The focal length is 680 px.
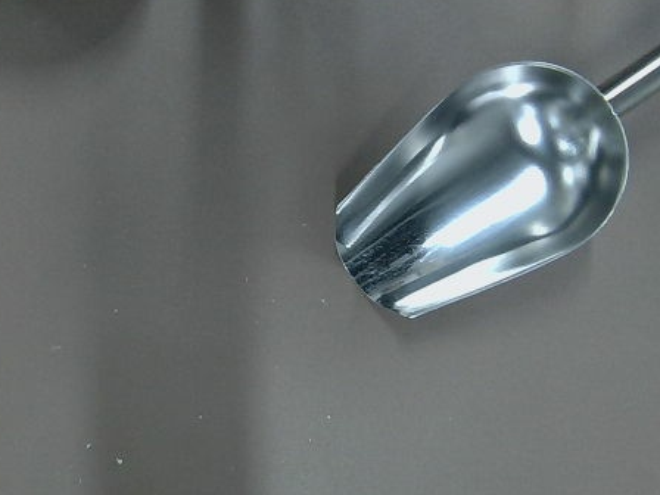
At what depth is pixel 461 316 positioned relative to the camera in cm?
37.4

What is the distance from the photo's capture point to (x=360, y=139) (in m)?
0.38

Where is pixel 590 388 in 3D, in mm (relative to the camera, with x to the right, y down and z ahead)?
(139, 76, 373)

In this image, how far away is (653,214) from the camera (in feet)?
1.24

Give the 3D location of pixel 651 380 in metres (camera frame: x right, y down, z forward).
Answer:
(0.171, 0.071, 0.374)

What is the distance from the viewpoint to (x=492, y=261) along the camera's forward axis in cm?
35.1

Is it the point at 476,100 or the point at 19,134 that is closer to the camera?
the point at 476,100

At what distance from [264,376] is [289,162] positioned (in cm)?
11.8

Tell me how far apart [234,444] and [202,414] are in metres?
0.02

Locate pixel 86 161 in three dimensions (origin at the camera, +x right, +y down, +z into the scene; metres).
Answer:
(-0.136, -0.048, 0.373)

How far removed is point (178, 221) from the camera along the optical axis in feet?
1.22

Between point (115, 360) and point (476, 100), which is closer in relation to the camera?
point (476, 100)

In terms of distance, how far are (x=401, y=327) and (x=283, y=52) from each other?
0.17 meters

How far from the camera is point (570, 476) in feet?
1.22

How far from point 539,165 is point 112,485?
11.20 inches

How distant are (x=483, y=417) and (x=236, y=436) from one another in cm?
13.5

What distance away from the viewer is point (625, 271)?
1.234ft

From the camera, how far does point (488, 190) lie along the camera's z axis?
352 millimetres

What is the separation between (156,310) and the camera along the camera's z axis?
1.218 feet

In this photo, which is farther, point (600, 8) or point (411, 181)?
point (600, 8)

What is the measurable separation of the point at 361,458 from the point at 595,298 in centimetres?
15.3
